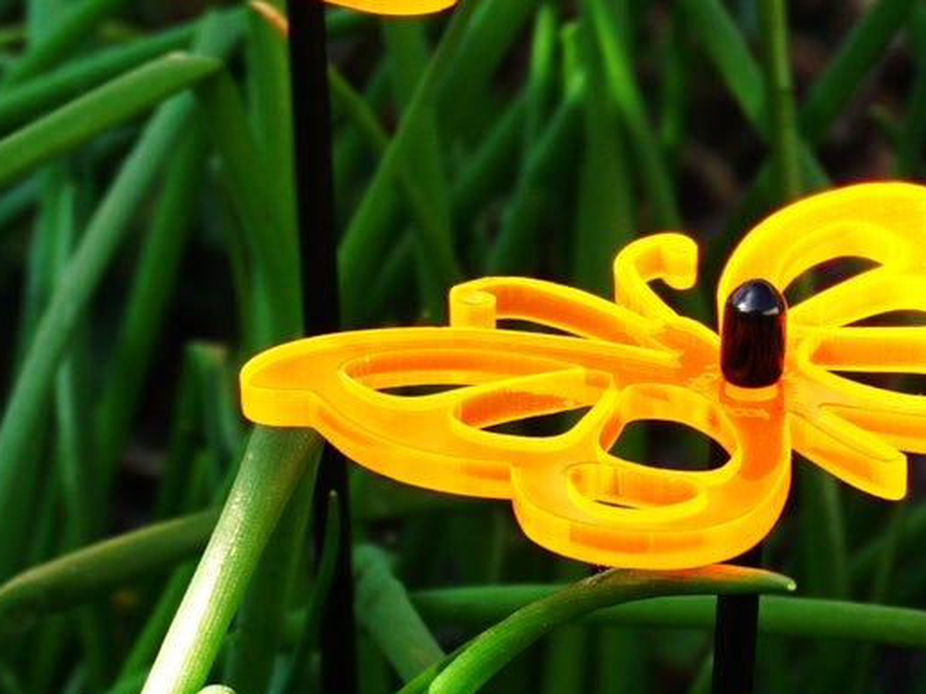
Input: Looking at this photo, what's the depth of the butterfly wing @ <518, 418>? Roughly is fine. Write numbers in words.
Output: fourteen inches
Input: Measure the spot at <829, 391> to the butterfly wing @ <518, 418>, straight line. Roughly is fine. Write numbers in words.
Output: one inch
Input: How far into the scene is the orange butterfly ornament @ <723, 385>, counting from the camera? Roughly is fine. Write numbers in words.
Output: thirteen inches
